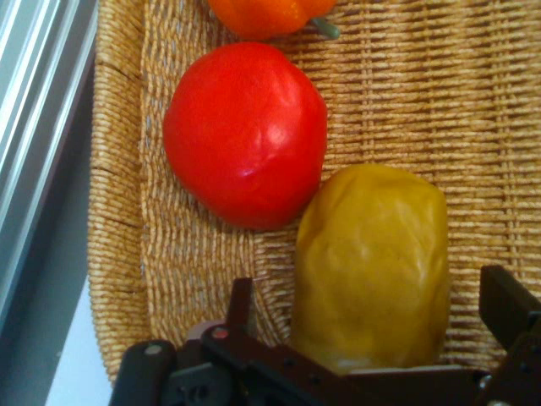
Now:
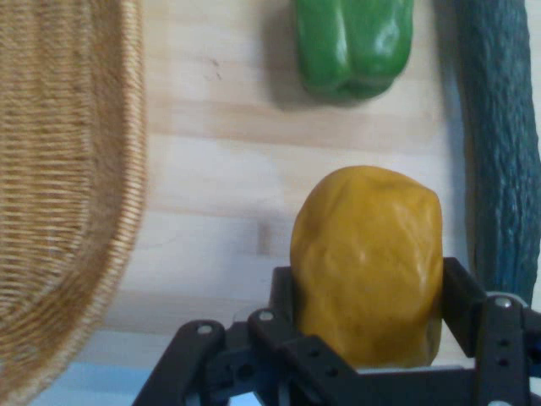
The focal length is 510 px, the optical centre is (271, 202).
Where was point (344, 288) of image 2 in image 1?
moved
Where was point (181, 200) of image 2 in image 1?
out of view
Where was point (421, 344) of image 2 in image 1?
moved
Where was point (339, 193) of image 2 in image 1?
moved
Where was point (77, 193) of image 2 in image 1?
out of view
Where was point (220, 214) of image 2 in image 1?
out of view
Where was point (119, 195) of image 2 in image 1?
out of view
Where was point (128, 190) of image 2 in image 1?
out of view
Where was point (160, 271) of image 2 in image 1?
out of view
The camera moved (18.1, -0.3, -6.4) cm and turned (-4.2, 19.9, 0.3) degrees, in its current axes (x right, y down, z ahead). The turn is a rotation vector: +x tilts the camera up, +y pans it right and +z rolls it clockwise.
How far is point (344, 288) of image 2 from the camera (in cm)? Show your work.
Match in image 1: it moved, so can't triangulate
Estimated depth ≈ 15.8 cm
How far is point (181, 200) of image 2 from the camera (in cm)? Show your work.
Match in image 1: out of view, so can't triangulate
Estimated depth ≈ 30.5 cm
